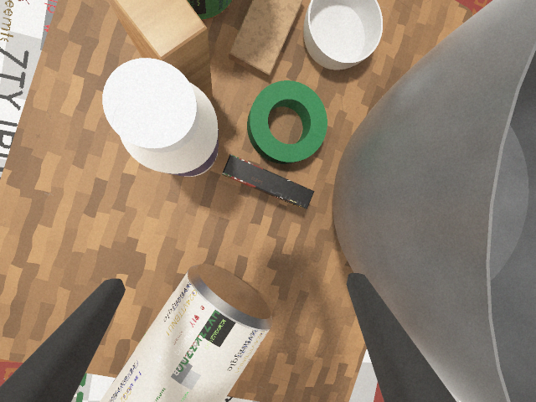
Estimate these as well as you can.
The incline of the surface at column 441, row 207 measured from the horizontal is 89 degrees.
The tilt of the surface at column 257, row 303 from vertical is 0 degrees.
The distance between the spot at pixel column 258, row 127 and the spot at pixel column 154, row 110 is 10.2 cm.
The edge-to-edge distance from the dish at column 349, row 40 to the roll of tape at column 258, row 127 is 2.6 cm.
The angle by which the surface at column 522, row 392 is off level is 82 degrees.
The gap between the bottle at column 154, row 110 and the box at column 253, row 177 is 0.8 cm.
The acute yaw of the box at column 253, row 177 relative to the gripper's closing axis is 24 degrees.
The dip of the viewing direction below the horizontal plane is 79 degrees.
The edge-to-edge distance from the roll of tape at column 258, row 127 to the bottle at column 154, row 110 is 2.4 cm.
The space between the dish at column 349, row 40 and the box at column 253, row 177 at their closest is 9.4 cm.
